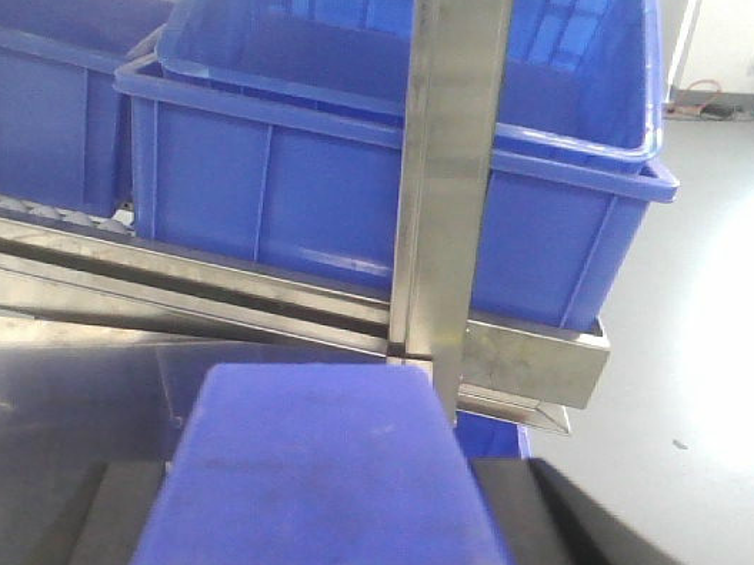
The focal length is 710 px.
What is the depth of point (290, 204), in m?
0.638
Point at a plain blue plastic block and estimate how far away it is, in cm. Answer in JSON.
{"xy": [322, 542], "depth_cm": 7.9}
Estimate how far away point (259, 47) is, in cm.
83.0
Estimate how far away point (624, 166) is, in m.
0.573
